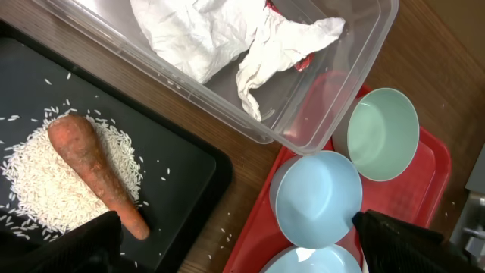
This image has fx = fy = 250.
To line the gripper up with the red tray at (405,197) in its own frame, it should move 26.2 centimeters to the right and 18.9 centimeters down.
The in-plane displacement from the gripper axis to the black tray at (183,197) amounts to 7.0 centimeters to the left and 11.8 centimeters down.
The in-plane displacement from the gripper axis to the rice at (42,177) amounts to 19.8 centimeters to the left and 7.0 centimeters down.
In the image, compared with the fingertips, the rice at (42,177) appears higher.
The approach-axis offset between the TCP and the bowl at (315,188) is 20.2 centimeters.
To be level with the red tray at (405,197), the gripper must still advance 24.1 centimeters.
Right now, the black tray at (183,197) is 20.8 centimeters from the gripper tips.
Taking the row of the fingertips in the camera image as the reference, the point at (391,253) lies below it.
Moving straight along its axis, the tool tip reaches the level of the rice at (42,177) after 12.8 centimeters.
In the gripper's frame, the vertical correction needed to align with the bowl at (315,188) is 14.0 centimeters down.
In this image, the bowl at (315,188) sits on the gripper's right.
